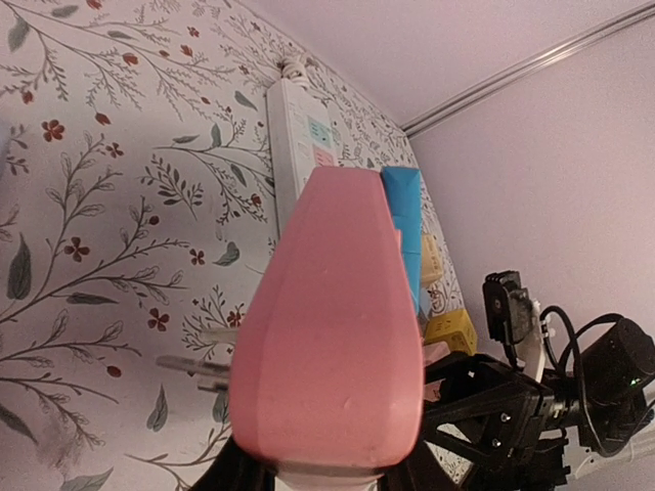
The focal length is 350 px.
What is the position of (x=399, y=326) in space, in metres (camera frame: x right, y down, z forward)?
(0.014, 0.016, 0.063)

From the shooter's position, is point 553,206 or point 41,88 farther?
point 553,206

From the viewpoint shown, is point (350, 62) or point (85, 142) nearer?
point (85, 142)

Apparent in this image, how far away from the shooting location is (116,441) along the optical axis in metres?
0.135

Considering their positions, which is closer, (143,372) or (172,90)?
(143,372)

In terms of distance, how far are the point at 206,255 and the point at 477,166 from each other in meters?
0.706

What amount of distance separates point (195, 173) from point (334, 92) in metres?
0.375

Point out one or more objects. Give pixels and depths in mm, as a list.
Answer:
- socket (292, 138): 322 mm
- blue plug (403, 220): 133 mm

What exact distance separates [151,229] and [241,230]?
7.7 centimetres

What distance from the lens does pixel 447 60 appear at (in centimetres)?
65.6

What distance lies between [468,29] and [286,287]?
0.727 metres

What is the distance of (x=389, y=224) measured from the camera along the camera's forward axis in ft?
0.317

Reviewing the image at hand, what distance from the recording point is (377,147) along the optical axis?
23.56 inches

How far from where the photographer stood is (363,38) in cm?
56.6

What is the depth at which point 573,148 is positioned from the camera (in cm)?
61.4

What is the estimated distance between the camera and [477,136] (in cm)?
76.1

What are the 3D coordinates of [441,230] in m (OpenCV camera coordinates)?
(0.254, -0.022, 0.729)

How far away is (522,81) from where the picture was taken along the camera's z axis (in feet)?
2.297
